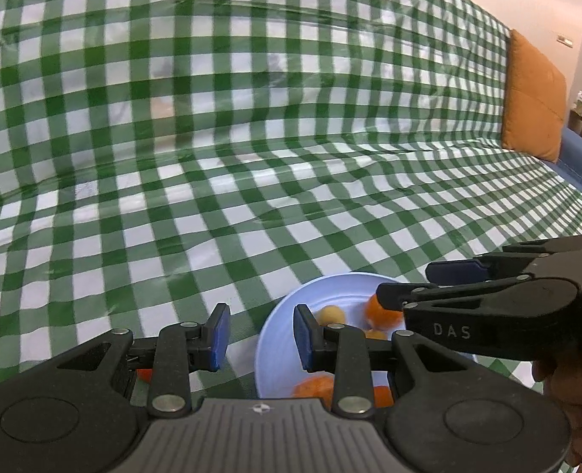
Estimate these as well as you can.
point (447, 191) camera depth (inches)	20.8
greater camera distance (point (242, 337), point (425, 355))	point (242, 337)
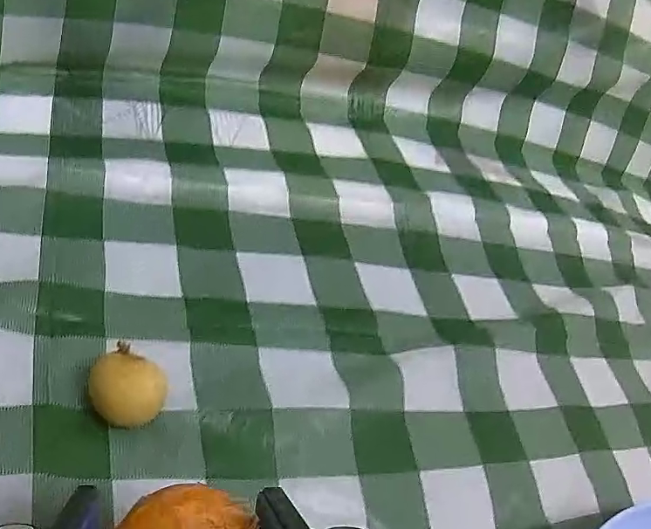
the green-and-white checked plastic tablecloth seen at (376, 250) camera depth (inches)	13.5
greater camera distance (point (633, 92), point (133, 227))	point (633, 92)
